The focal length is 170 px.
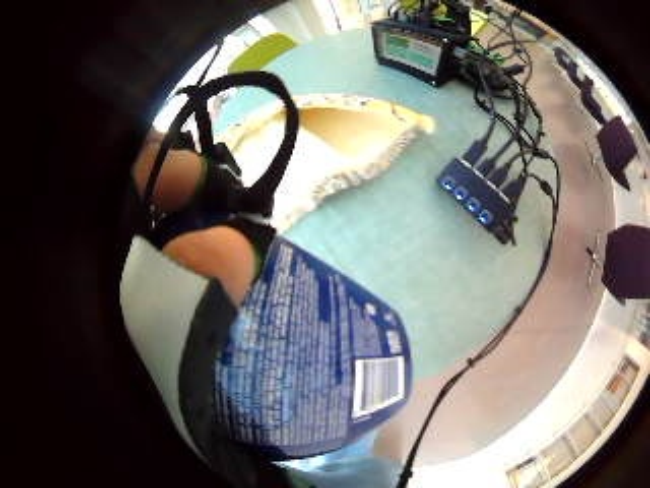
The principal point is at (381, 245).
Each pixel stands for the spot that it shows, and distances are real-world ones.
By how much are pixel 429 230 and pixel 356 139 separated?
15.2 cm

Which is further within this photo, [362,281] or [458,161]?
[362,281]

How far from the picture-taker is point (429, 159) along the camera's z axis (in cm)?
19.1

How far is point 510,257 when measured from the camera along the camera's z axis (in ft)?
0.627

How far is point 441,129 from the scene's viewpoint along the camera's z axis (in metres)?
0.186

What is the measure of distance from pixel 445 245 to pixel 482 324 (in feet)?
0.455

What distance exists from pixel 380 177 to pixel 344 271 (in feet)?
0.416

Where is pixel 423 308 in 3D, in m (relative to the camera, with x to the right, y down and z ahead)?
(0.056, 0.081, 0.205)

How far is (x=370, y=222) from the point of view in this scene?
202 millimetres

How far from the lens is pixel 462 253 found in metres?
0.197

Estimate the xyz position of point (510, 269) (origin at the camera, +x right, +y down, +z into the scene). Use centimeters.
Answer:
(18.9, 3.4, 19.2)

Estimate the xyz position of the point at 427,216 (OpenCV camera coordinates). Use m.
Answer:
(0.057, -0.036, 0.197)

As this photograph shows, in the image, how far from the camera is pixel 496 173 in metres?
0.141

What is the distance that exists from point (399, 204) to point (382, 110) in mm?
110

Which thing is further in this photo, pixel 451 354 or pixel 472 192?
pixel 451 354

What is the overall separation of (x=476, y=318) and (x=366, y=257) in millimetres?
181

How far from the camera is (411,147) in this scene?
19.1cm

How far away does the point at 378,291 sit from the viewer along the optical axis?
207 millimetres

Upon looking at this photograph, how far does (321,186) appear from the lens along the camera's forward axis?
17.3 cm

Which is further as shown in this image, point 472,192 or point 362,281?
point 362,281

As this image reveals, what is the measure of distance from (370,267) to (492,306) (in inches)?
7.38
